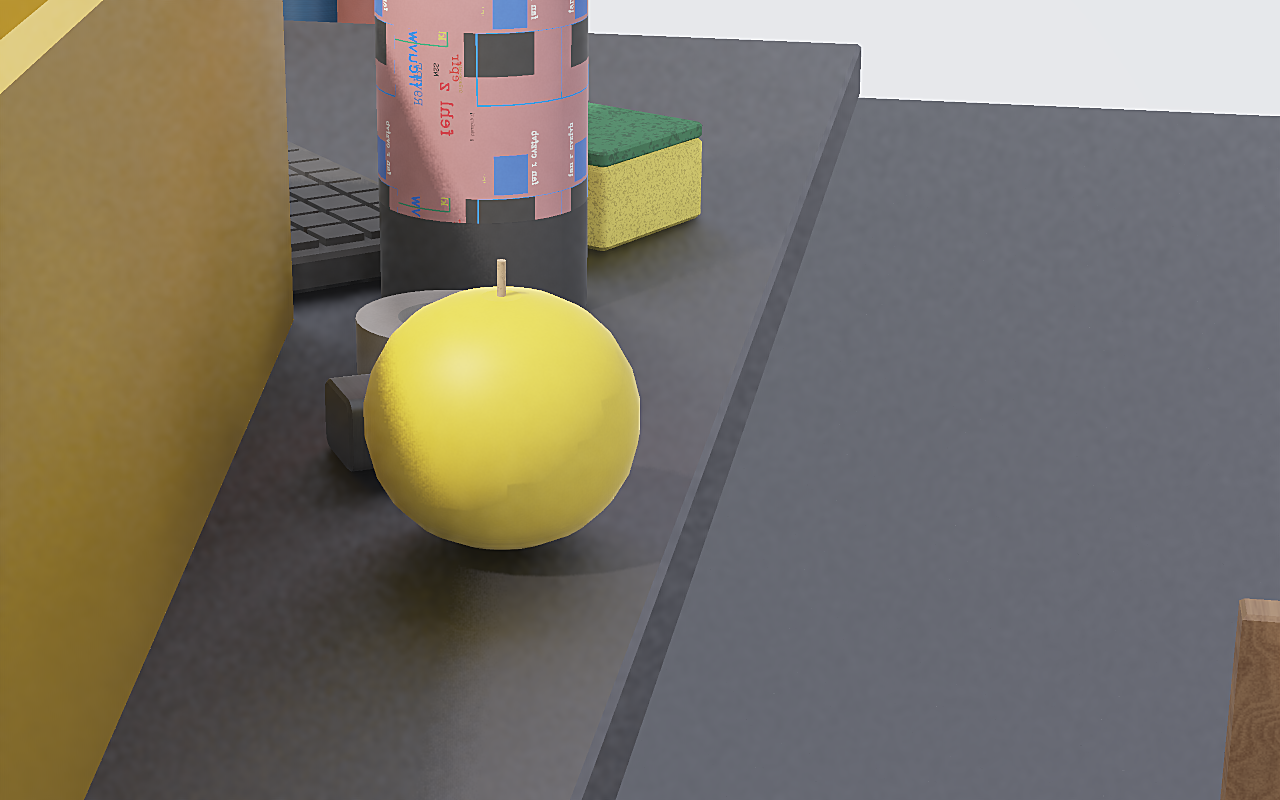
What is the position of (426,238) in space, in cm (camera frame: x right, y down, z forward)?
(-7.5, -5.7, 91.4)

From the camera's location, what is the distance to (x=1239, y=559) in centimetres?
296.7

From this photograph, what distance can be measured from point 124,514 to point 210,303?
0.439 ft

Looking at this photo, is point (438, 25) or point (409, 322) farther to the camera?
point (438, 25)

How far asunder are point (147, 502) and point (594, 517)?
0.428ft

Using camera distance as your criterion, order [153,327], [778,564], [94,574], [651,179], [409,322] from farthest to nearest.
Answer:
[778,564] → [651,179] → [409,322] → [153,327] → [94,574]

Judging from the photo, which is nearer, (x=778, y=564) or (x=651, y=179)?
(x=651, y=179)

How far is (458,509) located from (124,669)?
10.9 cm

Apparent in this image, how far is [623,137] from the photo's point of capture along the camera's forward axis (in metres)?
1.030

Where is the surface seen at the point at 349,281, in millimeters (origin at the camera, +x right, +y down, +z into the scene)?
(-109, -45, 971)

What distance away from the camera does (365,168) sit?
44.95 inches

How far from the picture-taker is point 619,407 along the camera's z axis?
709mm

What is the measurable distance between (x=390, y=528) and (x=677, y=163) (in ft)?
1.120

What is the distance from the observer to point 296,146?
1.120m

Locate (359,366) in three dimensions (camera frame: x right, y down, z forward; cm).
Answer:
(-9.4, -1.1, 87.0)

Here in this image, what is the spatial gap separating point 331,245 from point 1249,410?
2.652 meters

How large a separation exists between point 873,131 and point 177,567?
4.329m

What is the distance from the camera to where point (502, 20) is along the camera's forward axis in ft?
2.902

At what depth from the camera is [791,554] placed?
2966mm

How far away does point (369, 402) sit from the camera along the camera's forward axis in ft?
2.346

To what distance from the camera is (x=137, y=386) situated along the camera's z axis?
0.645m

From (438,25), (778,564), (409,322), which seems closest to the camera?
(409,322)

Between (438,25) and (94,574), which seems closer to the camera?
(94,574)
